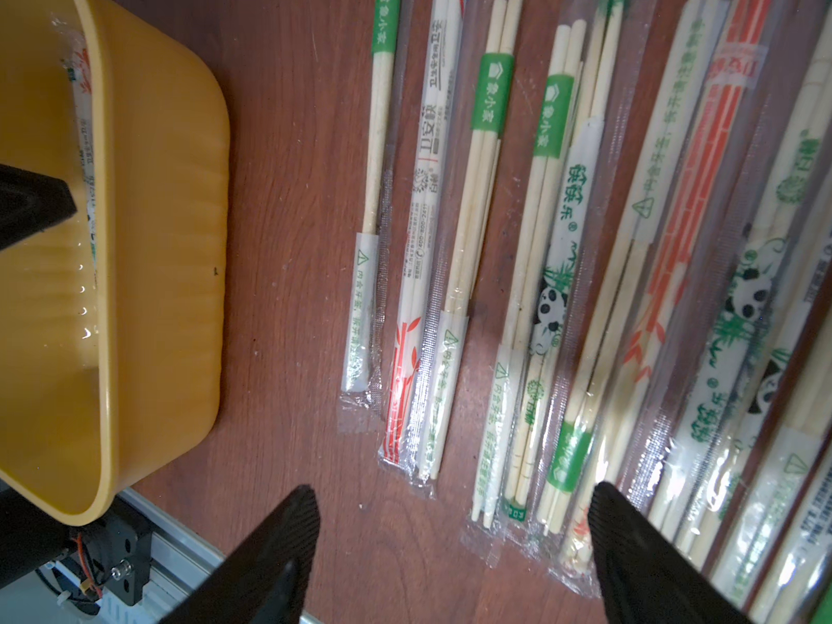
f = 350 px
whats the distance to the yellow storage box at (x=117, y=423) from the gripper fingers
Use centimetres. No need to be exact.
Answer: 17
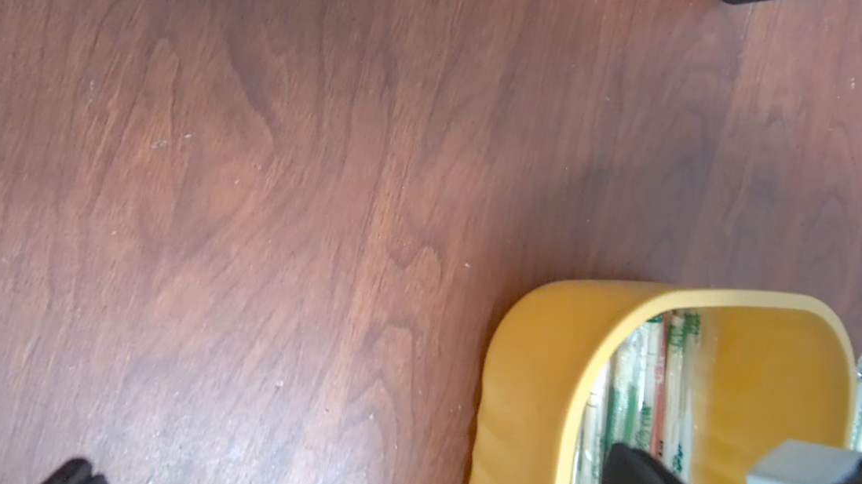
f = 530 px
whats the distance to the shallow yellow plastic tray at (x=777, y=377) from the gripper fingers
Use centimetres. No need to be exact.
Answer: 25
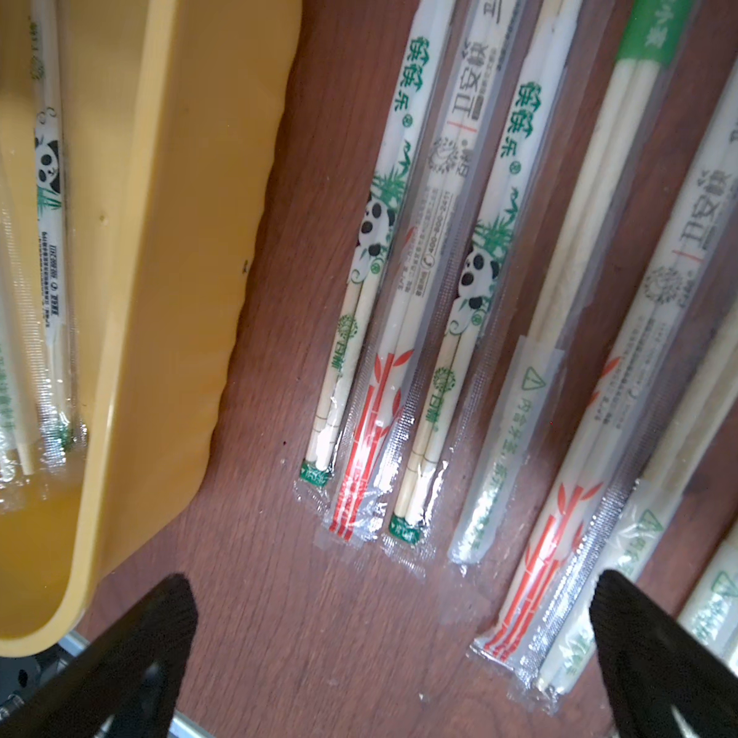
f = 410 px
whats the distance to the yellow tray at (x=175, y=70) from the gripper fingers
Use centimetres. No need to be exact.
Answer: 12
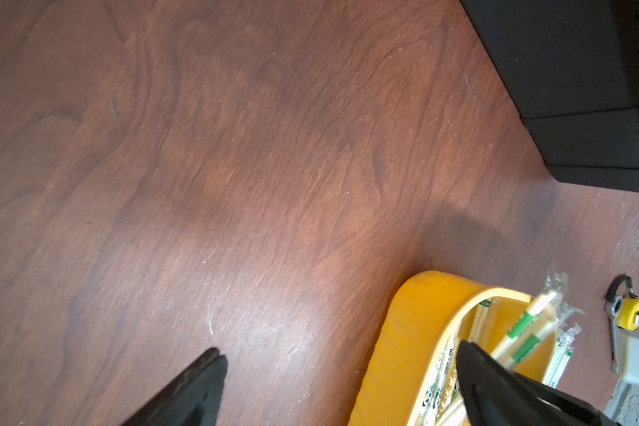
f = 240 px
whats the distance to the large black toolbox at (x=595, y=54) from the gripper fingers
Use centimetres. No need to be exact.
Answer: 23
